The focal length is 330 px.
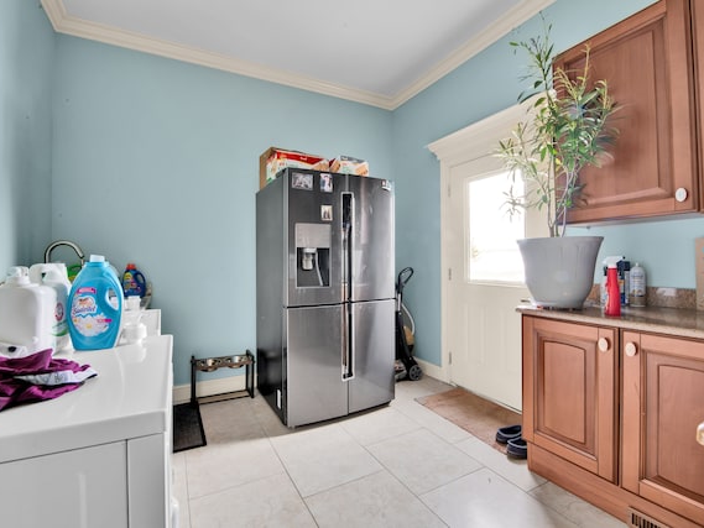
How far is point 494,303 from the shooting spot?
2670mm

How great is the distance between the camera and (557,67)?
1821 millimetres

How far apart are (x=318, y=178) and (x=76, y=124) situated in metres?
1.85

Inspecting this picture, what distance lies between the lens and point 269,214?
2550mm

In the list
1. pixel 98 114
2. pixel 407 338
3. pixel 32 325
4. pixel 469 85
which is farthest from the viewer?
pixel 407 338

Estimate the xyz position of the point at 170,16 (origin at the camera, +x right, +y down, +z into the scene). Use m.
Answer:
(-1.34, -1.81, 2.35)

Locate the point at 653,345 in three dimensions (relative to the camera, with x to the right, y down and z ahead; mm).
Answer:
(1178, 320, 1339)

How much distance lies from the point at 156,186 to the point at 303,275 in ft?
4.77

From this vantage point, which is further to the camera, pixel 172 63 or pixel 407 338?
pixel 407 338

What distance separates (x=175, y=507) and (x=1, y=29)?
7.48 ft

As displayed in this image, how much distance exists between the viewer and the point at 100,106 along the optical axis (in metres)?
2.42

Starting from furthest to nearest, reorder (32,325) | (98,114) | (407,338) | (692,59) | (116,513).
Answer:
(407,338) > (98,114) > (692,59) > (32,325) > (116,513)

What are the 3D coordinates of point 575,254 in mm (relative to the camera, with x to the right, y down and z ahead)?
(1074, -48, 1631)

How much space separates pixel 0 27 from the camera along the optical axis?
1.51 meters

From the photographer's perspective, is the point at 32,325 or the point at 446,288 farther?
the point at 446,288

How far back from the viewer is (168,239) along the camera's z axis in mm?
2631

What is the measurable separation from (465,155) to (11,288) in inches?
115

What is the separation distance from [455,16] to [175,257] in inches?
113

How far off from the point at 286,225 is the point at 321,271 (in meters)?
0.42

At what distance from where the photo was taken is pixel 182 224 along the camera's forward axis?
8.82ft

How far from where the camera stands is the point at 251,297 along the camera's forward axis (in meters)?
2.95

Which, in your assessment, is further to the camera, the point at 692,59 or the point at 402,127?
the point at 402,127

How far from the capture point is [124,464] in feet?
1.79
